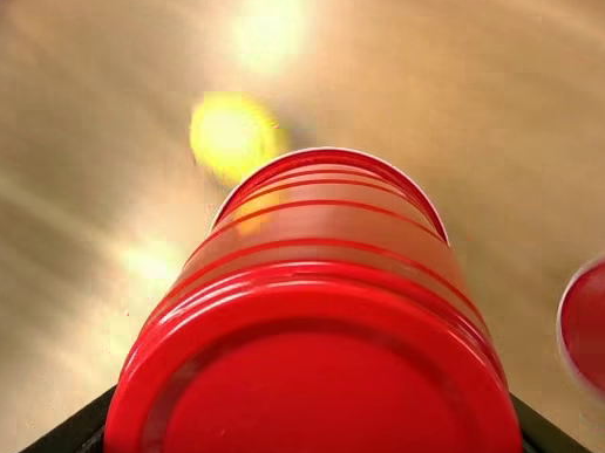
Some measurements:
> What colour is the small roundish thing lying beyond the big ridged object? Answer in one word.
Yellow
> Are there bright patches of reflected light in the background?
Yes, bright patches of light show in the background.
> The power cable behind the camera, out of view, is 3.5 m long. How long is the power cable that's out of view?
The power cable is 3.5 m long.
> Estimate depth: the lemon at (229, 132). Give it in cm.
Approximately 24.9 cm
> Distance from point (529, 222) to the lemon at (229, 132), in cm?
Approximately 19.4 cm
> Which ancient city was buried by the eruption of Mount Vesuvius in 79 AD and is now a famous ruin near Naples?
That city was Pompeii.
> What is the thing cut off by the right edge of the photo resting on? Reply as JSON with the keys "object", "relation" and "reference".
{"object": "partly visible red object", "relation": "on", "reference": "brownish surface"}
